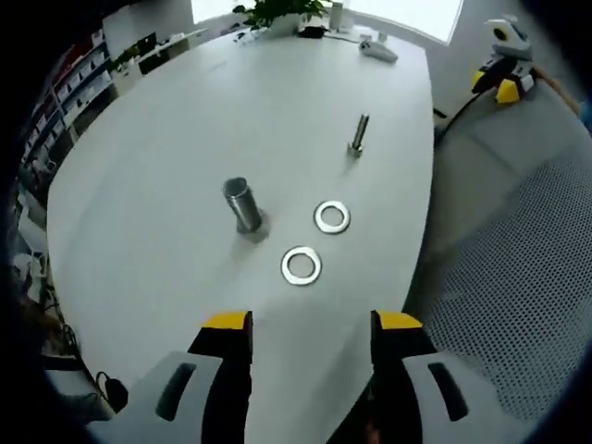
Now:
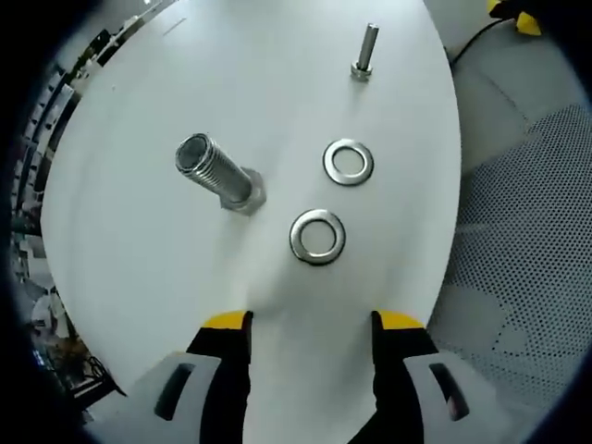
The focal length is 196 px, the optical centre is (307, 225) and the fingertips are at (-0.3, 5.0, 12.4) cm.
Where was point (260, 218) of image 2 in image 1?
[262, 246]
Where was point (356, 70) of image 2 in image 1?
[351, 148]
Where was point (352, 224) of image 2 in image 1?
[329, 261]
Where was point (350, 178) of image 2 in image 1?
[331, 229]
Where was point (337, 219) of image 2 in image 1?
[317, 256]
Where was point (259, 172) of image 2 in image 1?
[267, 214]
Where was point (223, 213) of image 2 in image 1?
[235, 235]
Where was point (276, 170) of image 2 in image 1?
[279, 215]
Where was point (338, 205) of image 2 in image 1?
[320, 246]
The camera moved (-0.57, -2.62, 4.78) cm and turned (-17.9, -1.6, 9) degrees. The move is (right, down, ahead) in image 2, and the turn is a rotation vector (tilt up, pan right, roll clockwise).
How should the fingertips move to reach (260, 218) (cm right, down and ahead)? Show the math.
In image 1: (262, 246)
Lens distortion: small
Without the rotation = (262, 246) rotated by (17.9, 1.6, -9) degrees = (266, 191)
Parallax in y = 191 - 218 = -27 px
Pixels from centre = 191 - 225 = -34 px
Depth = (focal length * move down - pixels from centre * move ahead) / parallax = (196 * (-2.62) - (-34) * 4.78) / (-27) = (-513.52 - (-162.52)) / (-27) = -351 / (-27) = 13.0 cm
Right of the camera = (x - centre x) * depth / focal length = (260 - 307) * 13.0 / 196 = -3.1 cm
Down from the camera = (y - centre y) * depth / focal length = (218 - 225) * 13.0 / 196 = -0.5 cm
Offset = (right, down, depth) - fingertips = (-3.1, -0.5, 13.0) - (-0.3, 5.0, 12.4) = (-2.8, -5.5, 0.6) cm
If I closed now, would that point be between the fingertips? no
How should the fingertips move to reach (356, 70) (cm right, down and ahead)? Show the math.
In image 1: (351, 148)
Lens distortion: too large to triangulate
Depth by eye: about 13.0 cm
Right of the camera: about 4.4 cm
Down from the camera: about -13.8 cm
Offset = (right, down, depth) - fingertips = (4.4, -13.8, 13.0) - (-0.3, 5.0, 12.4) = (4.7, -18.8, 0.6) cm
If I closed now, would that point be between the fingertips? no
